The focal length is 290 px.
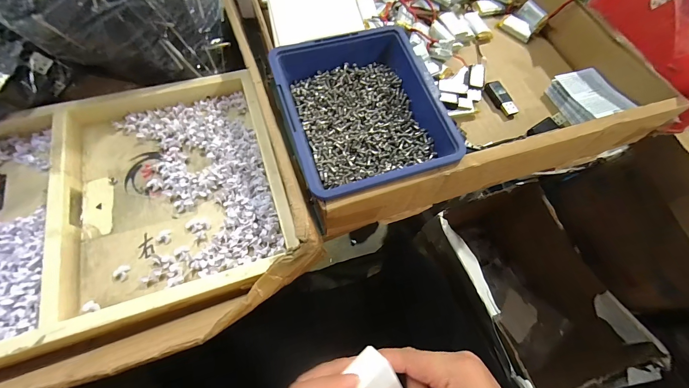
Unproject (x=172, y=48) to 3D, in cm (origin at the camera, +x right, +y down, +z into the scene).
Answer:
(-14.9, -12.5, 25.4)

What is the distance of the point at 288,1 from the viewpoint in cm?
33.7

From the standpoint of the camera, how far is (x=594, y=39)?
0.32 m

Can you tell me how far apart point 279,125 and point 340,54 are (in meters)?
0.09

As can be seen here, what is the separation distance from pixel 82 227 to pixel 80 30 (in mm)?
153

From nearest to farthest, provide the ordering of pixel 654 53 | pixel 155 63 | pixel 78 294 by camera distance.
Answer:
pixel 78 294 < pixel 155 63 < pixel 654 53

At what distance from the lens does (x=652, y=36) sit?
0.30 metres

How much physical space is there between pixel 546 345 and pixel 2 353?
0.85m

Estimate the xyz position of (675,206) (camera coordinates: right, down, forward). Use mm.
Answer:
(486, 18, 431)

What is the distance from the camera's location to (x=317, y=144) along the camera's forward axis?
24.0cm

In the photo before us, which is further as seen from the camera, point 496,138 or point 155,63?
point 496,138

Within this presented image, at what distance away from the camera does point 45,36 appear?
8.49 inches

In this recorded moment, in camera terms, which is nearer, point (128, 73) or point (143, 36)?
point (143, 36)

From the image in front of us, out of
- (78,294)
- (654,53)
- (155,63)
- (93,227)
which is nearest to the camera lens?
(78,294)

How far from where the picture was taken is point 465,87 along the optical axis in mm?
308

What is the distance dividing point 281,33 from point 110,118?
0.18m

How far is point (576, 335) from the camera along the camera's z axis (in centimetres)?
61.8

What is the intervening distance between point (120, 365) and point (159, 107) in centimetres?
21.2

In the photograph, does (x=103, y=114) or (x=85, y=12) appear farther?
(x=103, y=114)

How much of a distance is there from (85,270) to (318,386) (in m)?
0.19

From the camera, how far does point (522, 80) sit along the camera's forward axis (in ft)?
1.11

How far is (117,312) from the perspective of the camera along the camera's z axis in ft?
0.64

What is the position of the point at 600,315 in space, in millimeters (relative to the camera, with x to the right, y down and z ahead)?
(564, 268, 647)
